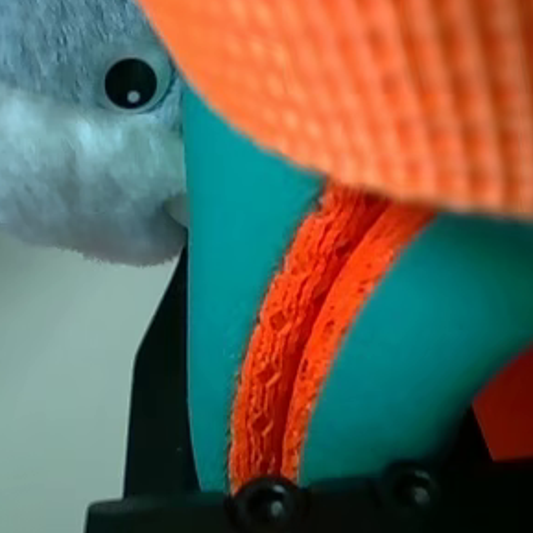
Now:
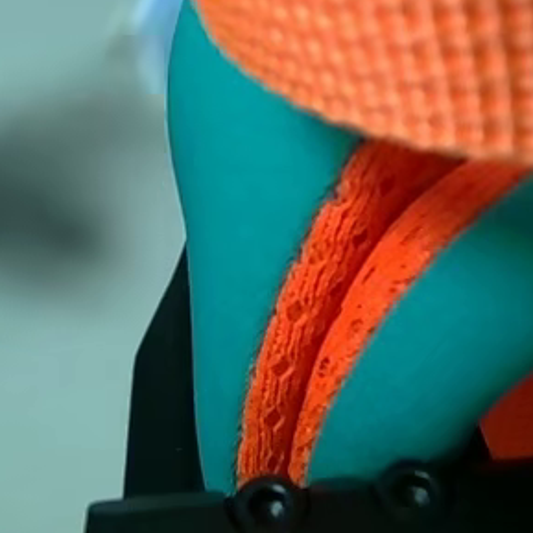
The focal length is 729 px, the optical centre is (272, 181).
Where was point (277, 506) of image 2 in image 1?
on the gripper
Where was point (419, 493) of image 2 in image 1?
on the gripper
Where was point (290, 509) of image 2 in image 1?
on the gripper
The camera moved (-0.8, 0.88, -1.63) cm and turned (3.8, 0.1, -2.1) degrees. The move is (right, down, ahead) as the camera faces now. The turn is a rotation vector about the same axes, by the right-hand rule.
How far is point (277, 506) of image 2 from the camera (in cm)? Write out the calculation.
Match in image 1: it moves with the camera, so can't triangulate
Depth by eye ≈ 7.1 cm
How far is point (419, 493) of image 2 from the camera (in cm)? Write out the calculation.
Match in image 1: it moves with the camera, so can't triangulate
Depth by eye ≈ 7.1 cm
